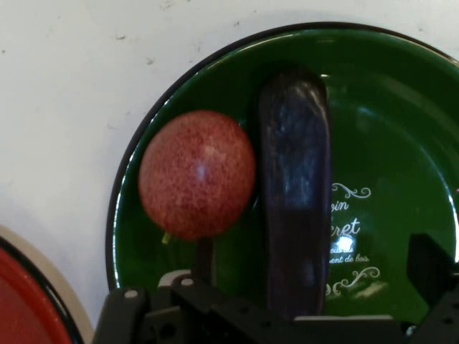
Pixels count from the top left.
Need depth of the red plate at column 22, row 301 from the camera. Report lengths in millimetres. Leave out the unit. 242
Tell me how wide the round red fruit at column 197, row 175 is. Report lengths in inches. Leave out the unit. 2.5
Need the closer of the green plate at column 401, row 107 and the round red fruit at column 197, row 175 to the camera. round red fruit
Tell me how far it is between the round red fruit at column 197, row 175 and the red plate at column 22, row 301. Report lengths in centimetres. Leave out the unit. 13.0
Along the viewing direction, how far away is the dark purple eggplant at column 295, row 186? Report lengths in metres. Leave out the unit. 0.213
